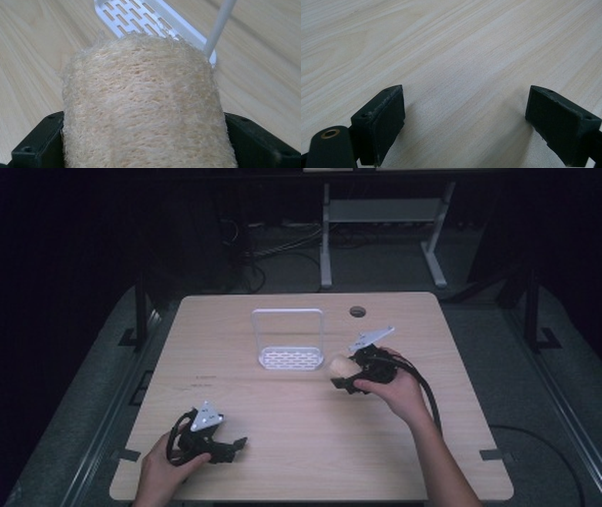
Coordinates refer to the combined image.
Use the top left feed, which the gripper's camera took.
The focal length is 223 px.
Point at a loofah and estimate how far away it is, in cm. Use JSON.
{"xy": [147, 134], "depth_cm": 6.6}
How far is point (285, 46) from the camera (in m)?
0.234
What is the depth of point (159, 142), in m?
0.066
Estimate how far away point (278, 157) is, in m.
0.064
